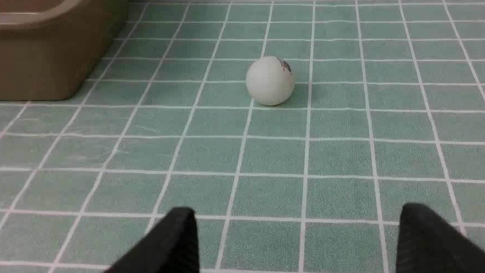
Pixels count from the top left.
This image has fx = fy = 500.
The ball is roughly 0.04 m across.
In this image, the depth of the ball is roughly 0.40 m.
